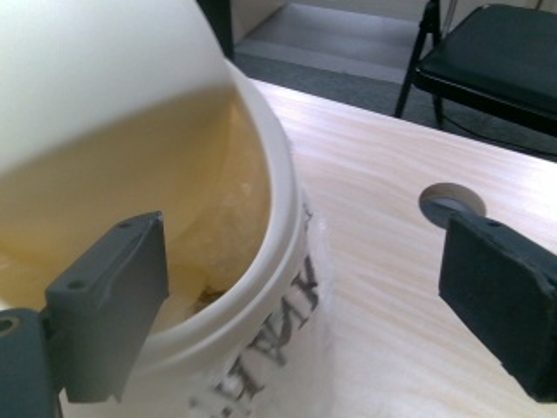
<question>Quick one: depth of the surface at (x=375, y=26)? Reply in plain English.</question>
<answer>I'd estimate 1744 millimetres.</answer>
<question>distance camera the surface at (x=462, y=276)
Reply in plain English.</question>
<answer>Around 91 millimetres.</answer>
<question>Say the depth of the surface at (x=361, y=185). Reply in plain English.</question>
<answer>The surface at (x=361, y=185) sits about 319 millimetres away.</answer>
